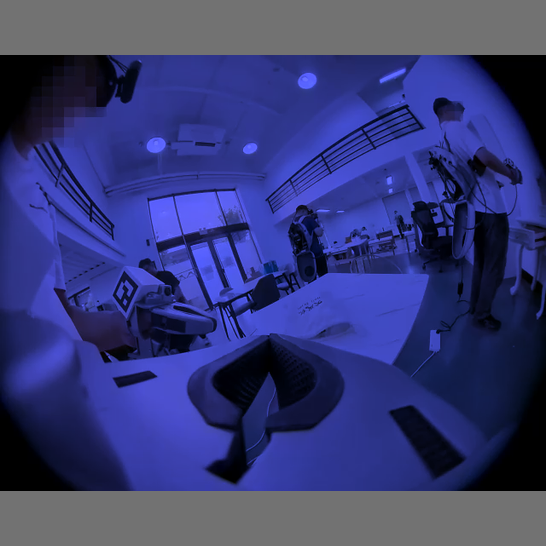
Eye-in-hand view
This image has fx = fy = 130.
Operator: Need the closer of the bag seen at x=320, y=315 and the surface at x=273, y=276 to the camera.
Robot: The bag seen at x=320, y=315
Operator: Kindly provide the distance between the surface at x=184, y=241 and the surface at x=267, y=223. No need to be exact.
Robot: 3.5 m
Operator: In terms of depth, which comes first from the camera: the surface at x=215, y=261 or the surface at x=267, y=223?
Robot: The surface at x=215, y=261
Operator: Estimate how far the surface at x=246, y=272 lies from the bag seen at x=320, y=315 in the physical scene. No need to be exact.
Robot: 4.8 m
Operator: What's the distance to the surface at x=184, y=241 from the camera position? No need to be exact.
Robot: 3.9 m
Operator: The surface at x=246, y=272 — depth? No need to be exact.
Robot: 5.1 m
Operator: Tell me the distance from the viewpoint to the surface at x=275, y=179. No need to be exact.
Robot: 5.1 m
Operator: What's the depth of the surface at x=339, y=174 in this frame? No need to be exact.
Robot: 3.1 m
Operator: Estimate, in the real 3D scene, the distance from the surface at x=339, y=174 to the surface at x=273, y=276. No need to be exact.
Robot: 3.9 m
